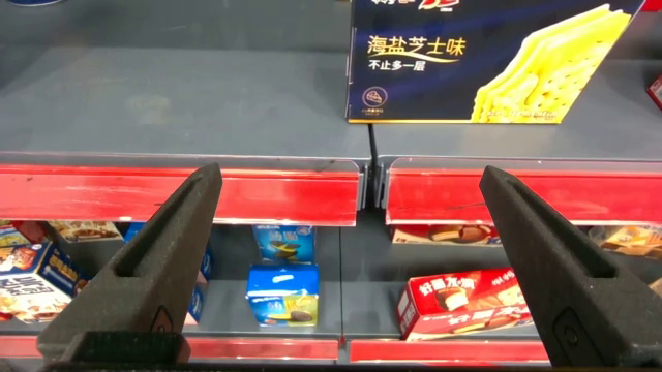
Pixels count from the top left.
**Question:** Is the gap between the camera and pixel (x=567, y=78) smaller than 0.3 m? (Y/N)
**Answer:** Y

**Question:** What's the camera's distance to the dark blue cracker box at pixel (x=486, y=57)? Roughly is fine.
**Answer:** 0.21 m

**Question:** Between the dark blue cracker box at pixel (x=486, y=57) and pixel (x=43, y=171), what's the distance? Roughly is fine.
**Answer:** 0.29 m

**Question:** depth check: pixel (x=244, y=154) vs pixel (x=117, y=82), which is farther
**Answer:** Pixel (x=117, y=82)

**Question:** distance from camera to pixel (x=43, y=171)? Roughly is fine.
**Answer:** 0.22 m

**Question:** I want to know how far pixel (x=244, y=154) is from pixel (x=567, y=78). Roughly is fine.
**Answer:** 0.22 m

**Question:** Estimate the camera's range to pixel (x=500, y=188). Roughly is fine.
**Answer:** 0.11 m

